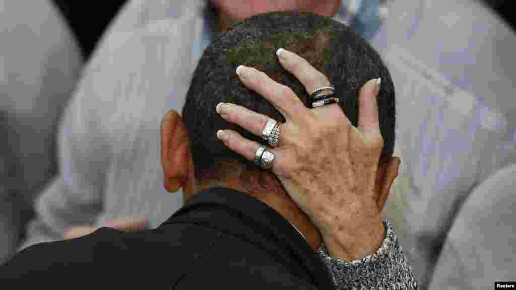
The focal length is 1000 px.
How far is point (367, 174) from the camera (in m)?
0.799
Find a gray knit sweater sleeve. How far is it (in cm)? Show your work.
Location: (373, 267)
Endpoints: (329, 270), (409, 265)
Apparent size = √((409 − 329)² + (270 − 265)²) = 80 px
Real size ≈ 6.3 cm
Depth = focal length × real size / apparent size = 1000 × 6.3 / 80 = 78.8 cm
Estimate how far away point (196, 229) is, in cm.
73.5
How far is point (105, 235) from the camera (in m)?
0.745
